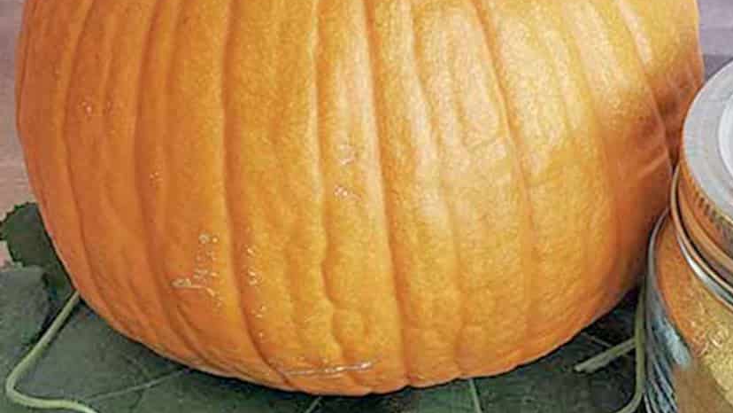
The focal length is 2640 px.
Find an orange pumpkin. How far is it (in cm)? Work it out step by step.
Position in the image: (351, 74)
Opposite edges: (17, 85), (697, 64)
Size in the image = √((697 - 17)² + (85 - 64)²) = 680 px
Physical size ≈ 17.2 cm
Depth = focal length × physical size / size in the image = 2640 × 17.2 / 680 = 66.8 cm
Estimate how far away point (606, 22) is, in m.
0.677
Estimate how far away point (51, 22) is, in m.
0.679
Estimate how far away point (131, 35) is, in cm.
66.1
